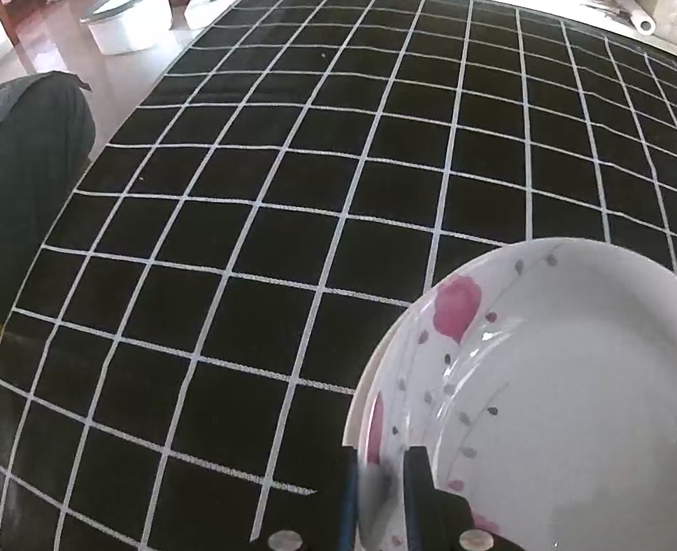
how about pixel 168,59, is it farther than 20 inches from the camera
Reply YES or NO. YES
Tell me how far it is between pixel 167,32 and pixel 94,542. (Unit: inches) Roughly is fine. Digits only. 66
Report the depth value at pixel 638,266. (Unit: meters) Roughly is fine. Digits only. 0.15
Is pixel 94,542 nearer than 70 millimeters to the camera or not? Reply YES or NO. NO
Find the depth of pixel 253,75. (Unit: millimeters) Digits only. 322
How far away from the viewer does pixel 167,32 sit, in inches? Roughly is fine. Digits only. 52
